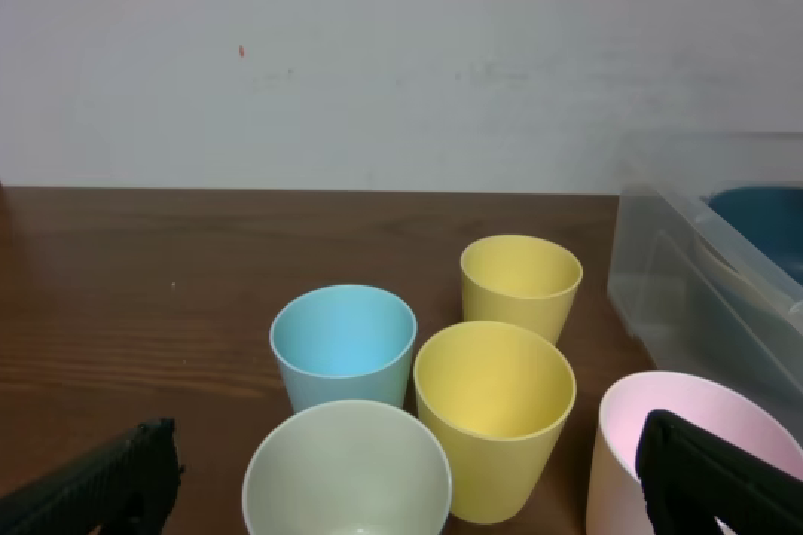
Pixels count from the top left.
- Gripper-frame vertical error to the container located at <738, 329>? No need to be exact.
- 6 cm down
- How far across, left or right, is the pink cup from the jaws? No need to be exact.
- 14 cm to the right
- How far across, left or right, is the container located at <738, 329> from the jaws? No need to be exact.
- 17 cm to the right
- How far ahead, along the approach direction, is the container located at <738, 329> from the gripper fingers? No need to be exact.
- 13 cm
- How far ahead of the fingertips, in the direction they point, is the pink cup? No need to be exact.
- 10 cm
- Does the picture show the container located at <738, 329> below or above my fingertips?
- above
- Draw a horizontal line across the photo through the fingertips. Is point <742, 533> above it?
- no
